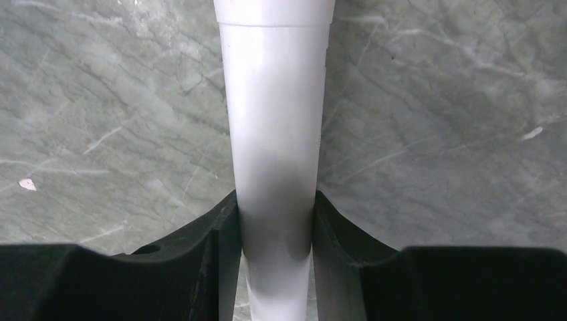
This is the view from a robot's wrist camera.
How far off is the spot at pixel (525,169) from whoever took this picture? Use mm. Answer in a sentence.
The camera's distance to the spot at pixel (525,169) comes out to 133 mm.
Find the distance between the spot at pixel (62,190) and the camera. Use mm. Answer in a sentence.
The depth of the spot at pixel (62,190) is 168 mm.
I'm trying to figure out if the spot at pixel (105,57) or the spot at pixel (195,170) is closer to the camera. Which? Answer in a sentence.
Of the spot at pixel (105,57) and the spot at pixel (195,170), the shallower in depth is the spot at pixel (105,57).
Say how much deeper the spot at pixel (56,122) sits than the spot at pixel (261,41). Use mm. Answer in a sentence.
With the spot at pixel (261,41) set to zero depth, the spot at pixel (56,122) sits at 63 mm.
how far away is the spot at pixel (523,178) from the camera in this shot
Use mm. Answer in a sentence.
The range from the camera to the spot at pixel (523,178) is 136 mm.
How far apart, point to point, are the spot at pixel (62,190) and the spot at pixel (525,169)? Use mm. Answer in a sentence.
From the spot at pixel (62,190) to the spot at pixel (525,169) it is 246 mm.
